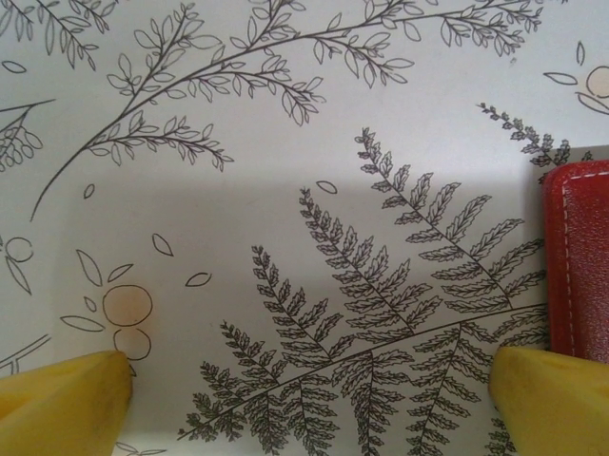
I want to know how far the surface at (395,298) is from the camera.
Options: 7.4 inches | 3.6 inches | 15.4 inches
3.6 inches
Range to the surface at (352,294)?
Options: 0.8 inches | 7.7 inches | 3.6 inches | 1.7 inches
3.6 inches
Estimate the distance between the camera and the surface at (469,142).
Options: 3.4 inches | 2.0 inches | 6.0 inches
3.4 inches
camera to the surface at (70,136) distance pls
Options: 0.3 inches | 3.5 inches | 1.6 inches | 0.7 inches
3.5 inches
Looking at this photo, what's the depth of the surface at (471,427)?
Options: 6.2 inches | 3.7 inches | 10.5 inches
3.7 inches
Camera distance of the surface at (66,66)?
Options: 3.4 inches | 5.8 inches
3.4 inches
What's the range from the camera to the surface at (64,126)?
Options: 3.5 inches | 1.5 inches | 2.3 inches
3.5 inches
